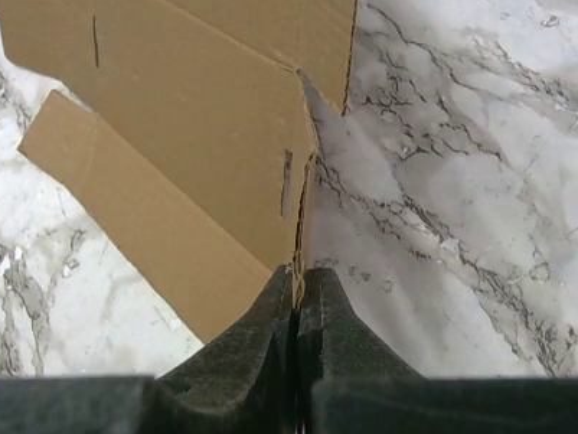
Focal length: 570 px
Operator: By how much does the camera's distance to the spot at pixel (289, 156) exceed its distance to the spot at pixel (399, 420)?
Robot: 16.0 centimeters
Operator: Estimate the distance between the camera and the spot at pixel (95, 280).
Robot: 33.0 centimeters
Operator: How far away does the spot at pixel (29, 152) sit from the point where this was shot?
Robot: 36.6 centimeters
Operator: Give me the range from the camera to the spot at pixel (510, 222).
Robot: 26.8 centimeters
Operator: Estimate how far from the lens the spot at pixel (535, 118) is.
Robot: 27.8 centimeters
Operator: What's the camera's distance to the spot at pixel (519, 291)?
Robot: 25.8 centimeters
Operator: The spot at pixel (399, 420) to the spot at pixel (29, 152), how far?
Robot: 37.8 centimeters
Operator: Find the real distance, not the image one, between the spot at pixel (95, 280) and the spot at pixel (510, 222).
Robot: 22.8 centimeters
